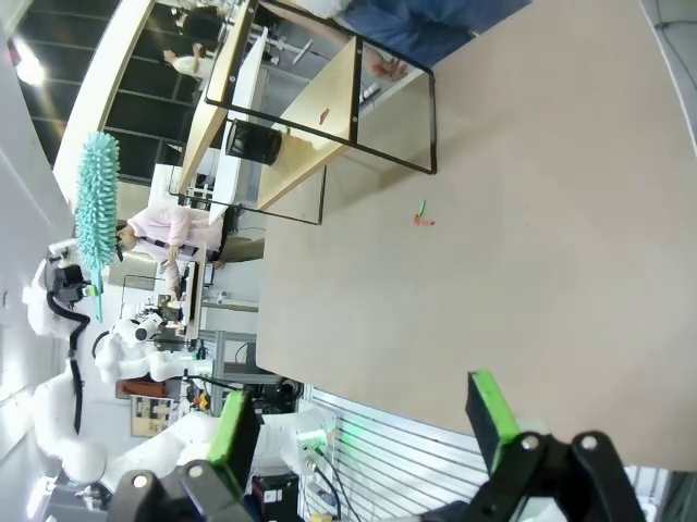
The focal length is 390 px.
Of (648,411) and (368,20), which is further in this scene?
(368,20)

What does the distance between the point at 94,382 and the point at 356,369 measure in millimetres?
5599

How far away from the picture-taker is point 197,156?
57.6 centimetres

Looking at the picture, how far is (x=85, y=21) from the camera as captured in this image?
433.8 centimetres

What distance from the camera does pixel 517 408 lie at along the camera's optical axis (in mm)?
411

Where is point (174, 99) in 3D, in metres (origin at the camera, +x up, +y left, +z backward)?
(2.686, 2.763, -5.389)

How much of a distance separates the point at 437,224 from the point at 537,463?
0.519m

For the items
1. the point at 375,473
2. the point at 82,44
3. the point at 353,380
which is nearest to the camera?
the point at 353,380

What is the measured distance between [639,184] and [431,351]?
1.186ft

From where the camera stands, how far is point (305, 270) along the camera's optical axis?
0.977m

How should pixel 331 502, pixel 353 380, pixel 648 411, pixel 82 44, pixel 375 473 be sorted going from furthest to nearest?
pixel 82 44
pixel 331 502
pixel 375 473
pixel 353 380
pixel 648 411

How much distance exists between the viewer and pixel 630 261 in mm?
319

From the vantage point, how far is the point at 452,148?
0.569 metres

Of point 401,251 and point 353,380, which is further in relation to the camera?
point 353,380

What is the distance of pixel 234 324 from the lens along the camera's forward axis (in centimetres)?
341.3

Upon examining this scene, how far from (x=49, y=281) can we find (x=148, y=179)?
5.332m

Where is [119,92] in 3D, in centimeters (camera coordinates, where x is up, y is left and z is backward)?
(273.3, 356.9, -491.8)

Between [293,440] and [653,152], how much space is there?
1024 millimetres

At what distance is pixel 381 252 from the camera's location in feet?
2.296

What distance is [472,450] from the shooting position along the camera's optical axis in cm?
61.8

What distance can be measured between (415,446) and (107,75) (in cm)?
644.3

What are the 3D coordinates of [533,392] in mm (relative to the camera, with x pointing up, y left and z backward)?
(-141, -210, -399)

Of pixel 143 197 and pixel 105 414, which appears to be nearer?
pixel 105 414
